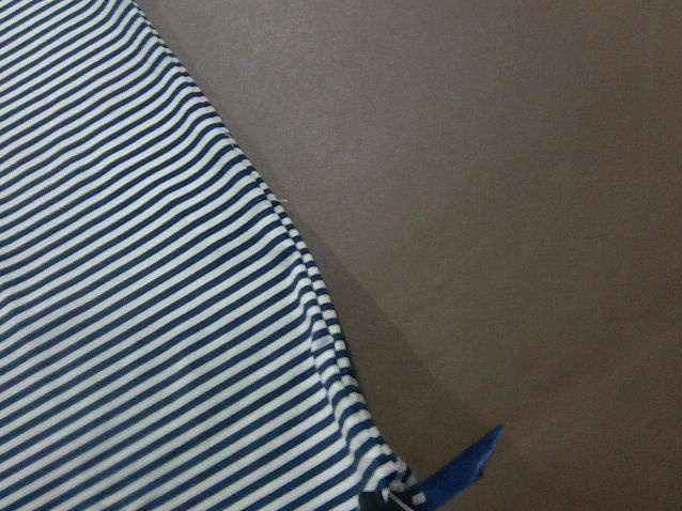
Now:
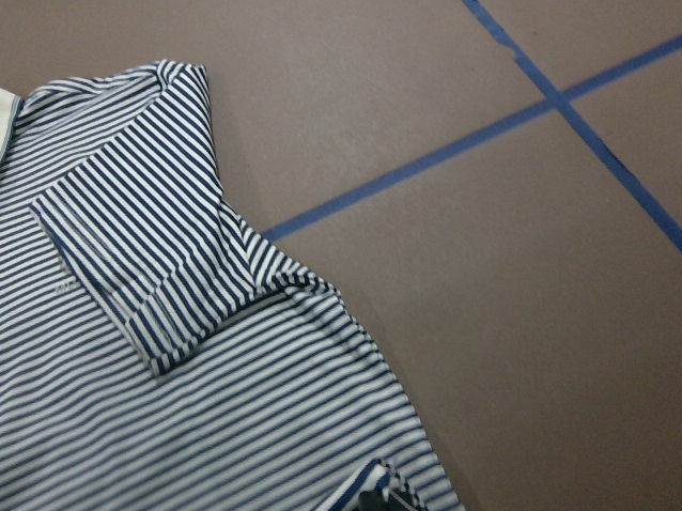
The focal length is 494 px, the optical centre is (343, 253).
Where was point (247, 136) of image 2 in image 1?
out of view
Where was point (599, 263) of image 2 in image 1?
out of view
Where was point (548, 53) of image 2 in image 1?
out of view
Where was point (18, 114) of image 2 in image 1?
out of view
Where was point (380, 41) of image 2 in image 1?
out of view
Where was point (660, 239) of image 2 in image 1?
out of view
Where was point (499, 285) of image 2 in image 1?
out of view
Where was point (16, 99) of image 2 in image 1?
out of view
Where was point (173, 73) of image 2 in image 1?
out of view
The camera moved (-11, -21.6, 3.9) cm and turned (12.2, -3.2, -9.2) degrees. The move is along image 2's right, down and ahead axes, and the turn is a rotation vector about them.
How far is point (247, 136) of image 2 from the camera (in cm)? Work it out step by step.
Same point in image 1: out of view, so can't triangulate
Depth by eye ≈ 34.4 cm
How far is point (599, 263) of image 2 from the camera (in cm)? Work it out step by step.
Same point in image 1: out of view, so can't triangulate
Depth by eye ≈ 27.9 cm
